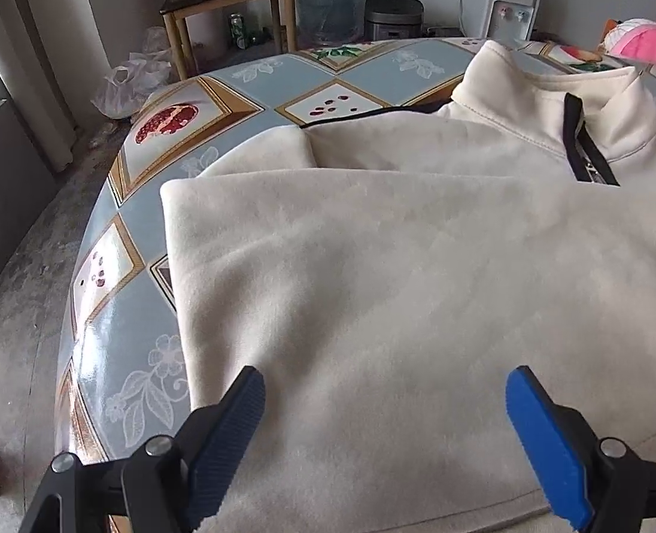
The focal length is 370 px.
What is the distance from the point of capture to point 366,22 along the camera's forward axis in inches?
47.48

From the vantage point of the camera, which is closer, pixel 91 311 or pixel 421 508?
pixel 421 508

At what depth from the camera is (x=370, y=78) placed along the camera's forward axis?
0.933 feet

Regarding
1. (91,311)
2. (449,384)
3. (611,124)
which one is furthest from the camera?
(611,124)

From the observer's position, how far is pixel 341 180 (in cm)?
18.8

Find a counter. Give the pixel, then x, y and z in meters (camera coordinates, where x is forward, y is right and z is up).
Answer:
[237,115], at (0.267, -0.073, 0.117)

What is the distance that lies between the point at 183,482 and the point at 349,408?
6.8 centimetres

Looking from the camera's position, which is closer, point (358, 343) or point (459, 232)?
point (358, 343)

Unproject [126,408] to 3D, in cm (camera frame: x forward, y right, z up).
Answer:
(14.8, -9.9, -6.5)

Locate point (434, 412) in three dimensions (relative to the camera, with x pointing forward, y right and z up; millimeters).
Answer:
(113, 35, -49)

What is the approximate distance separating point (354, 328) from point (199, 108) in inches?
9.71

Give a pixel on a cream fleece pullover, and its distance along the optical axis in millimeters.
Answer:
(441, 295), 144 millimeters

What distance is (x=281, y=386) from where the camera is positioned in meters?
0.129

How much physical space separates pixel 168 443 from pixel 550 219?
0.624ft

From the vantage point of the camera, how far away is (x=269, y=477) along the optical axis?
4.42 inches

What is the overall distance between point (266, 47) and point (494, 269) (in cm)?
159.8

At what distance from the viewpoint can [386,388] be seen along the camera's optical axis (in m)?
0.123

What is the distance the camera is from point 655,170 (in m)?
0.196

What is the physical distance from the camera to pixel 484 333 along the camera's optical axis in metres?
0.139
